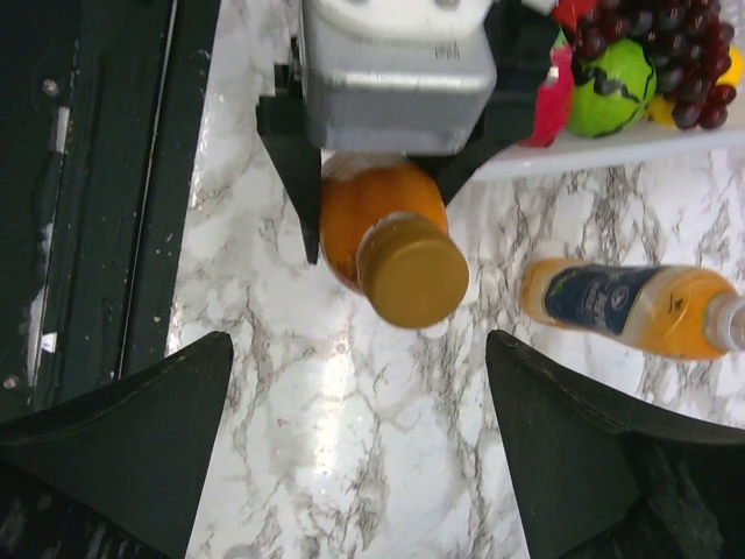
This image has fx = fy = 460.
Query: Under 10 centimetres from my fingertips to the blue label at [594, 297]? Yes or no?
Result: no
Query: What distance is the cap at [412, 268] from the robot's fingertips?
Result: Distance is 3.5 centimetres.
